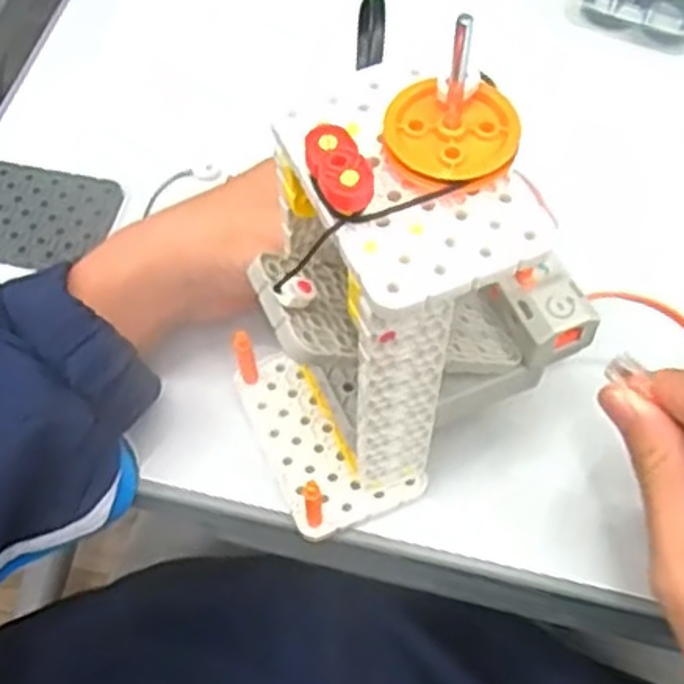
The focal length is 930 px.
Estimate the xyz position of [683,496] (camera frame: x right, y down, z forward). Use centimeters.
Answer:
(9.9, 4.5, 27.1)

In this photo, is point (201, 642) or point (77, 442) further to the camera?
point (201, 642)

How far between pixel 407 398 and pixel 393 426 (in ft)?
0.05

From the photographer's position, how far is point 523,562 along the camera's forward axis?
1.107 ft

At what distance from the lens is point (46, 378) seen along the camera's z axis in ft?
0.99

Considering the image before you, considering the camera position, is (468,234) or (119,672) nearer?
(468,234)

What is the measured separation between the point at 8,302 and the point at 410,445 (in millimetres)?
148

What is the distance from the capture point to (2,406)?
29.7 cm

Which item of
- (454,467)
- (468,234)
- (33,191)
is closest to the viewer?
(468,234)

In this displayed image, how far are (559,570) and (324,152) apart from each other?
0.19 meters

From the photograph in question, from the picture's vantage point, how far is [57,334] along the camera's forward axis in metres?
0.31

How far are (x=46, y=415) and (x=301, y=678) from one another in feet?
0.68

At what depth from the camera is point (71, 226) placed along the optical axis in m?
0.41

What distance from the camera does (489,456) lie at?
1.157ft

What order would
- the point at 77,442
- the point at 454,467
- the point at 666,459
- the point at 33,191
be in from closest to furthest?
the point at 666,459, the point at 77,442, the point at 454,467, the point at 33,191

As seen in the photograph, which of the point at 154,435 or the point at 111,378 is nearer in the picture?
the point at 111,378

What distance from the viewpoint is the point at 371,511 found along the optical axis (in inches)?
13.29

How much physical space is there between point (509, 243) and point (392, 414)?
7.7 cm

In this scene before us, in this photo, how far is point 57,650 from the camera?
0.46 meters

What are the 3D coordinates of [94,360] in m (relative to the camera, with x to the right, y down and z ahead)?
(-0.083, 0.006, 0.308)

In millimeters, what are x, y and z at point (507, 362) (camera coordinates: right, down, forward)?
(55, 7, 312)

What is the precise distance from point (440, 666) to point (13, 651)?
0.21 meters

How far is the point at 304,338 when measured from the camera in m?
0.25
